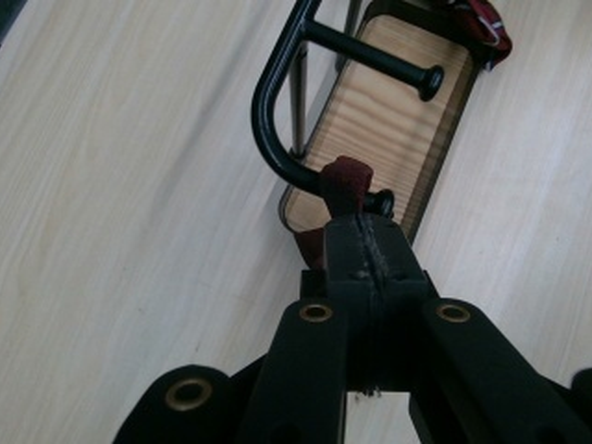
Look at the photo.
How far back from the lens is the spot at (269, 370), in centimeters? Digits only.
6.1

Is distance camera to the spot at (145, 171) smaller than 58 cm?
Yes.

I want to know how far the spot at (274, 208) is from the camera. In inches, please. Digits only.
12.5

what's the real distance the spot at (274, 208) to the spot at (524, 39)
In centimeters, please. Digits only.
25.2

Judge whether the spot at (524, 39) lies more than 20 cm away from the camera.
Yes.

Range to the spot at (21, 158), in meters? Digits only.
0.335

